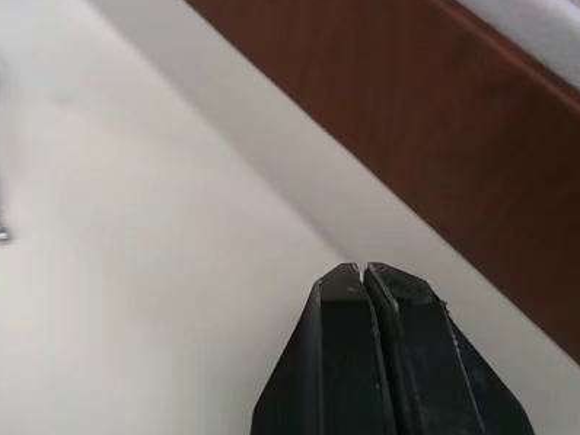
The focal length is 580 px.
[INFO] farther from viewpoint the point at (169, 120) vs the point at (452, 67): the point at (169, 120)
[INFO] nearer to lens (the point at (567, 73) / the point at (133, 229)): the point at (567, 73)
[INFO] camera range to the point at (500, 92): 9.1 centimetres
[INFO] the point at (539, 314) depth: 11.5 centimetres
